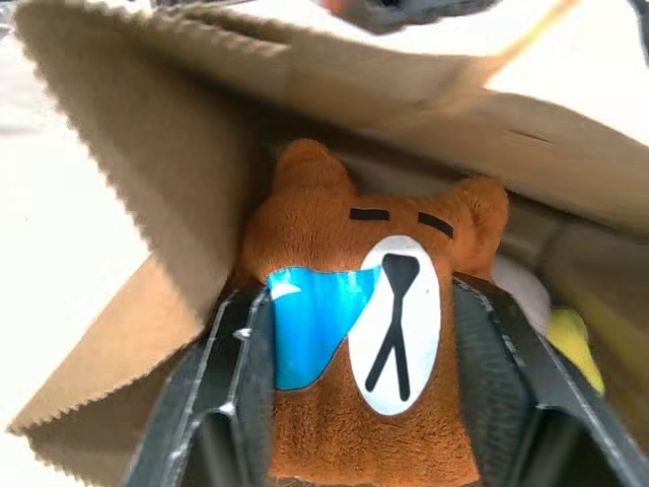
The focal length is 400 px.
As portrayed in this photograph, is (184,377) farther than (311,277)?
No

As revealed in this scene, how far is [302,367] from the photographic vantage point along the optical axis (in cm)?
9.0

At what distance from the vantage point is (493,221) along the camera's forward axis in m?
0.112

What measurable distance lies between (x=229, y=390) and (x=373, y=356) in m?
0.038

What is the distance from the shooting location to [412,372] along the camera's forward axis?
3.53 inches

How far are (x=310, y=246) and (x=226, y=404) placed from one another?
0.045m

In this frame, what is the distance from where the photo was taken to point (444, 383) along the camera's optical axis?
3.55 inches

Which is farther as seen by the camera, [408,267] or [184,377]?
[408,267]

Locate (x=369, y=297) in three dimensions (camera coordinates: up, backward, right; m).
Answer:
(-0.013, -0.092, 0.012)

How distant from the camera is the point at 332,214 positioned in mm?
101

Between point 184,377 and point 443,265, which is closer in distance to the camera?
point 184,377

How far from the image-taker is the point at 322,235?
98mm

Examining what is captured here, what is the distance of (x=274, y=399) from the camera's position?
0.088 metres

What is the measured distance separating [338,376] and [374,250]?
0.100 ft

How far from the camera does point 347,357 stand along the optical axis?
9.0 centimetres

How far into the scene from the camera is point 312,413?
0.089 m

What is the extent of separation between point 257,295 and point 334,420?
0.033 metres

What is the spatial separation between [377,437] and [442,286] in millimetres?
38

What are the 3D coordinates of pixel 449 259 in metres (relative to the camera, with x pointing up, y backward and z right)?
(-0.004, -0.102, 0.034)

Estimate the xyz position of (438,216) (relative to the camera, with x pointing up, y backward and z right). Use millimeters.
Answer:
(7, -106, 32)
